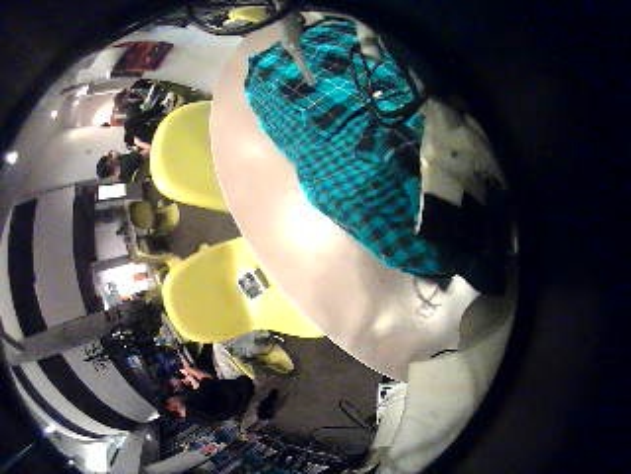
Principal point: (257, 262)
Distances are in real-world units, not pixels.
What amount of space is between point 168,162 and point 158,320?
3974mm

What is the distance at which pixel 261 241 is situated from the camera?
0.23 m

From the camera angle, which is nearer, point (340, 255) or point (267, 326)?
point (340, 255)

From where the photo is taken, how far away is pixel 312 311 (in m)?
0.19

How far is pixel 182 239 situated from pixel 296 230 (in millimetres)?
2662

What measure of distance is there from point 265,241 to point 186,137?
0.46 m

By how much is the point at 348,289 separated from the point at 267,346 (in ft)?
4.21

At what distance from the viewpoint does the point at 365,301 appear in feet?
0.46

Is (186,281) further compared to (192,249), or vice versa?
(192,249)

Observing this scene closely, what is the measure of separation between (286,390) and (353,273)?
191.6 centimetres

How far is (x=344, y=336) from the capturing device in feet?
0.54

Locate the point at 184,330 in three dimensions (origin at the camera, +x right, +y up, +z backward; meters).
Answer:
(-0.332, -0.312, -0.601)

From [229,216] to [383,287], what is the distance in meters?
1.50

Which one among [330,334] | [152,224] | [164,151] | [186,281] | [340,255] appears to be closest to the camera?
[340,255]

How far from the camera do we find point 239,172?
0.22m

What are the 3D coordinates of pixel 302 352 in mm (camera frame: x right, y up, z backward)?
(423, -827, -1201)

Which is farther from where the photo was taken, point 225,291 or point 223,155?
point 225,291

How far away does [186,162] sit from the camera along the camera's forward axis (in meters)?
0.36

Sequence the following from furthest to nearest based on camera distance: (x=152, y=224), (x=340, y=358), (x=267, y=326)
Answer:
(x=152, y=224)
(x=340, y=358)
(x=267, y=326)

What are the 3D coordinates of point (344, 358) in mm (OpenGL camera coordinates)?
(696, -764, -940)

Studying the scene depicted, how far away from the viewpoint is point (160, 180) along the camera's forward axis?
0.34 meters

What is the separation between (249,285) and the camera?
0.72 m

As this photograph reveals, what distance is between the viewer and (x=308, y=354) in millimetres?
1162
